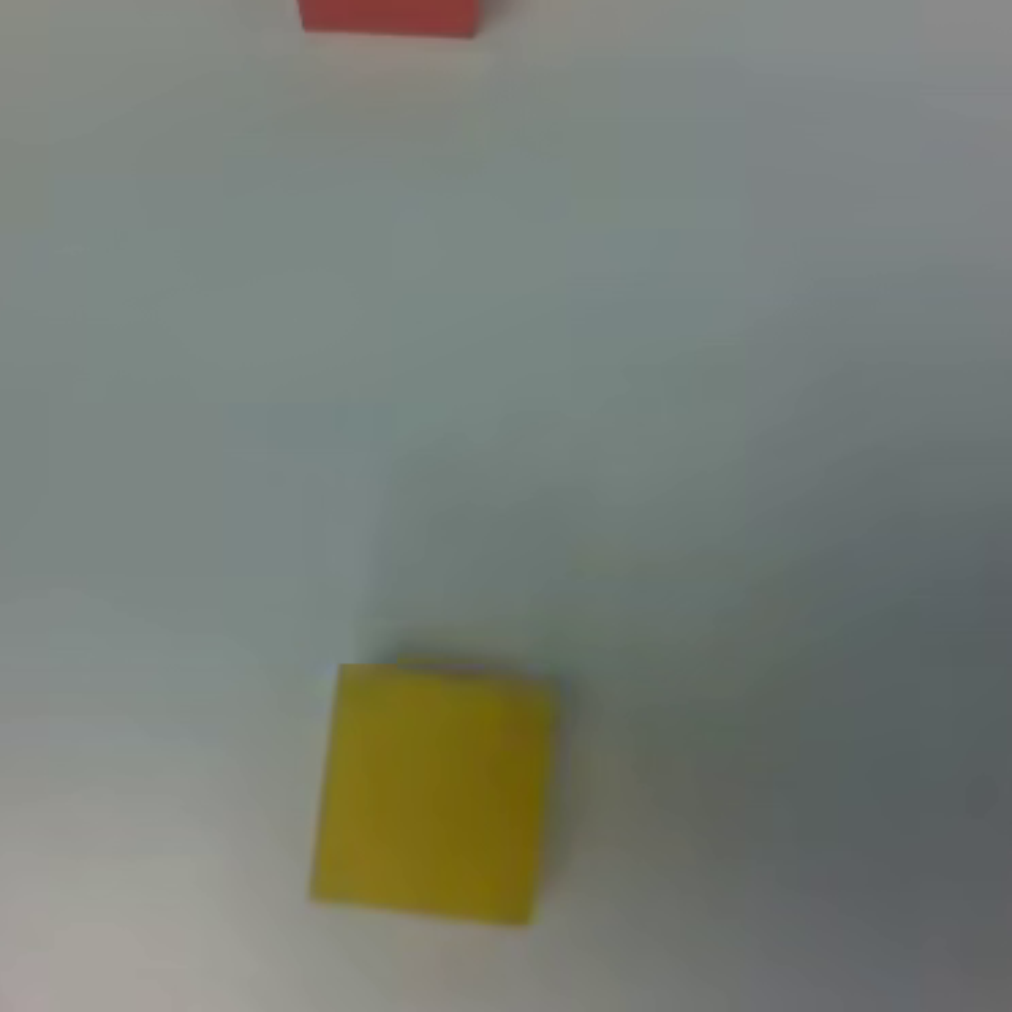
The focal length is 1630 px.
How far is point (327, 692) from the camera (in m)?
0.341
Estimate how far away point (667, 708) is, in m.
0.336
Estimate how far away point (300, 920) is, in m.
0.329
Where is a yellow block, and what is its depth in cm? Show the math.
Position in the image: (436, 768)
Opposite edges: (421, 910), (452, 673)
Size in the image = sqrt((452 - 421)**2 + (910 - 673)**2) = 239 px
Real size ~ 4.2 cm
Depth = focal length * real size / size in the image = 1630 * 4.2 / 239 = 28.6 cm
